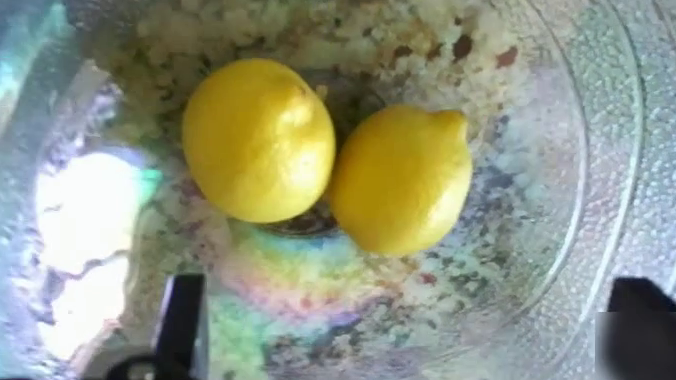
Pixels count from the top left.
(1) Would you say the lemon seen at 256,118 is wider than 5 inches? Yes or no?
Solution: no
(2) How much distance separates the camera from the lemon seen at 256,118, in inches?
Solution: 10.8 inches
